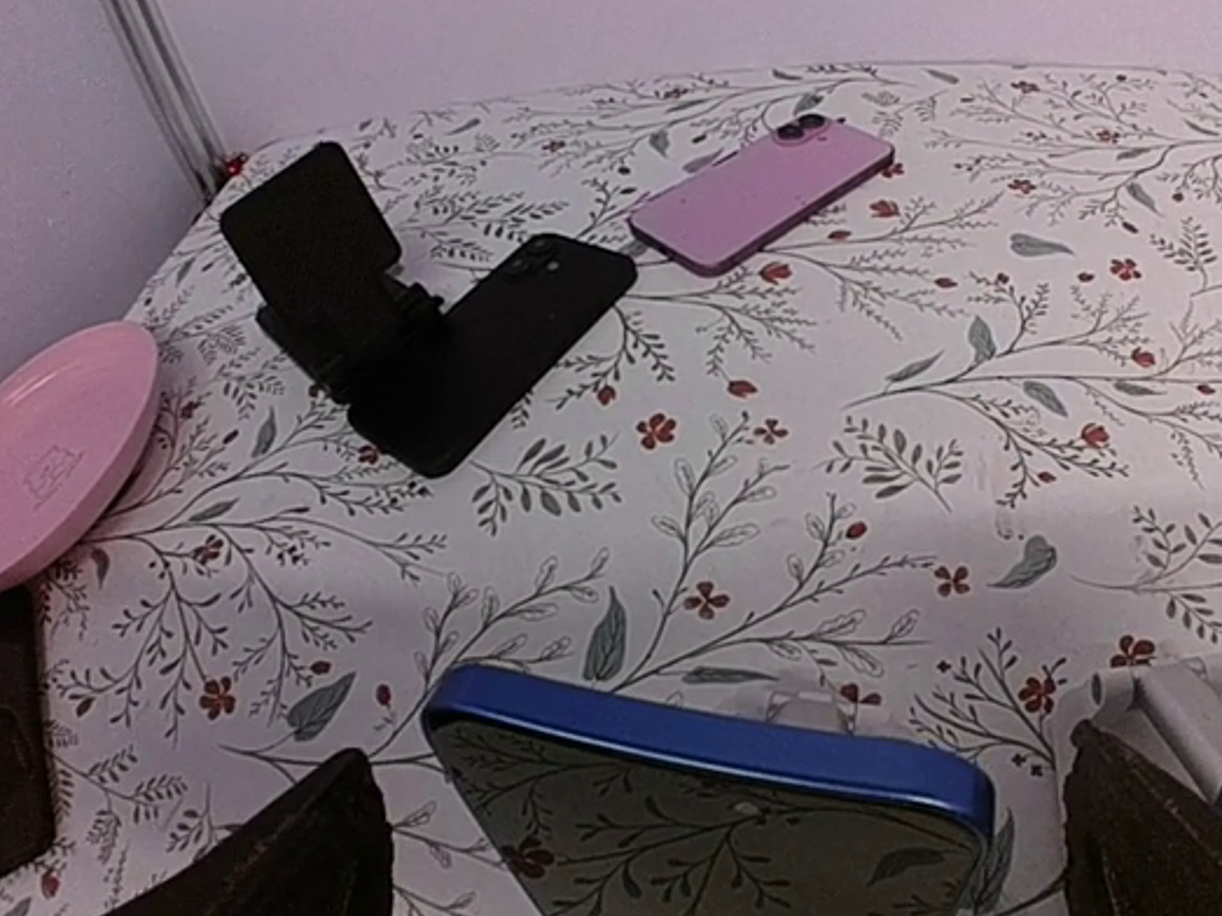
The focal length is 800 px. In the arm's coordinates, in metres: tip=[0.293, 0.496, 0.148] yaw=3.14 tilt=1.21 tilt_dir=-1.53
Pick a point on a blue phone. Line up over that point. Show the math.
Blue phone: pixel (657, 828)
Spot straight below the gripper: (726, 797)
Error right in the image ≈ -0.007 m
Error up in the image ≈ -0.006 m
Image right, in the arm's axes = (cos(yaw), sin(yaw)) = (cos(3.14), sin(3.14)) = (-1.000, 0.002)
Image up, in the arm's axes = (-sin(yaw), cos(yaw)) = (-0.002, -1.000)
Move = error right · image right + error up · image up = -0.007 · (-1.000, 0.002) + (-0.006) · (-0.002, -1.000) = (0.007, 0.006) m
Target = tip + move = (0.293, 0.496) + (0.007, 0.006) = (0.300, 0.502) m
Length of the move = √(0.007² + 0.006²) = 0.009 m
Lined up already (within 0.02 m)? 0.009 < 0.02, so yes
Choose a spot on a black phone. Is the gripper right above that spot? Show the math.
Black phone: pixel (440, 396)
Spot straight below the gripper: (726, 797)
Error right in the image ≈ -0.139 m
Error up in the image ≈ 0.208 m
Image right, in the arm's axes = (cos(yaw), sin(yaw)) = (cos(3.14), sin(3.14)) = (-1.000, 0.002)
Image up, in the arm's axes = (-sin(yaw), cos(yaw)) = (-0.002, -1.000)
Move = error right · image right + error up · image up = -0.139 · (-1.000, 0.002) + 0.208 · (-0.002, -1.000) = (0.139, -0.208) m
Target = tip + move = (0.293, 0.496) + (0.139, -0.208) = (0.432, 0.288) m
Length of the move = √(0.139² + (-0.208)²) = 0.250 m
Lined up (within 0.02 m)? 0.250 ≥ 0.02, so no
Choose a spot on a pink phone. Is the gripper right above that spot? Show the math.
Pink phone: pixel (709, 220)
Spot straight below the gripper: (726, 797)
Error right in the image ≈ -0.017 m
Error up in the image ≈ 0.309 m
Image right, in the arm's axes = (cos(yaw), sin(yaw)) = (cos(3.14), sin(3.14)) = (-1.000, 0.002)
Image up, in the arm's axes = (-sin(yaw), cos(yaw)) = (-0.002, -1.000)
Move = error right · image right + error up · image up = -0.017 · (-1.000, 0.002) + 0.309 · (-0.002, -1.000) = (0.016, -0.309) m
Target = tip + move = (0.293, 0.496) + (0.016, -0.309) = (0.309, 0.187) m
Length of the move = √(0.016² + (-0.309)²) = 0.309 m
Lined up (within 0.02 m)? 0.309 ≥ 0.02, so no
